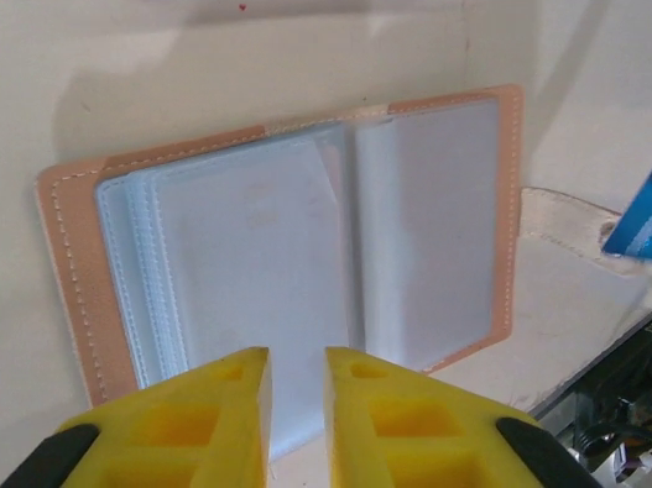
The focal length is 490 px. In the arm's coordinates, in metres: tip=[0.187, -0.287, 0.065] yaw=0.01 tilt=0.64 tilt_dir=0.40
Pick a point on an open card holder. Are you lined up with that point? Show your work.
Open card holder: pixel (424, 229)
Where the gripper would land if lowered straight down: (212, 302)
Error right in the picture ~ 0.078 m
Error up in the picture ~ 0.005 m
Picture right, in the arm's axes = (cos(yaw), sin(yaw)) = (cos(0.01), sin(0.01)) = (1.000, 0.010)
Picture up, in the arm's axes = (-sin(yaw), cos(yaw)) = (-0.010, 1.000)
Move = error right * picture right + error up * picture up = 0.078 * (1.000, 0.010) + 0.005 * (-0.010, 1.000) = (0.078, 0.006) m
Target = tip + move = (0.187, -0.287) + (0.078, 0.006) = (0.265, -0.281) m
Length of the move = sqrt(0.078**2 + 0.006**2) = 0.078 m
Lined up (within 0.02 m)? 0.078 >= 0.02, so no
